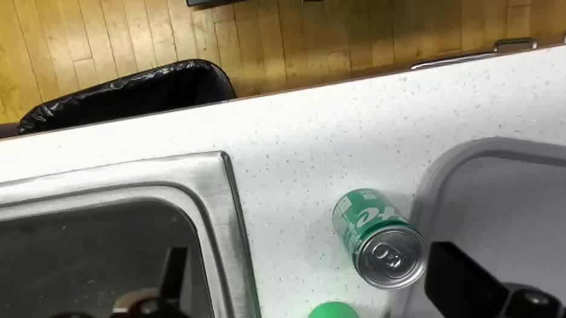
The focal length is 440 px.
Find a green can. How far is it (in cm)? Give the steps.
Pixel: (381, 240)
Opposite edges: (352, 260), (404, 217)
Size in pixels = sqrt((404 - 352)^2 + (260 - 217)^2) = 67 px
Real size ≈ 5.3 cm
Distance = focal length * real size / size in pixels = 440 * 5.3 / 67 = 34.8 cm
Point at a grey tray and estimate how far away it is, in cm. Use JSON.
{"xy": [513, 194], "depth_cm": 42.2}
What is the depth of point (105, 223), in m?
0.589
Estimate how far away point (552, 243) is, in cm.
43.5
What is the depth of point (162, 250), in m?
0.600
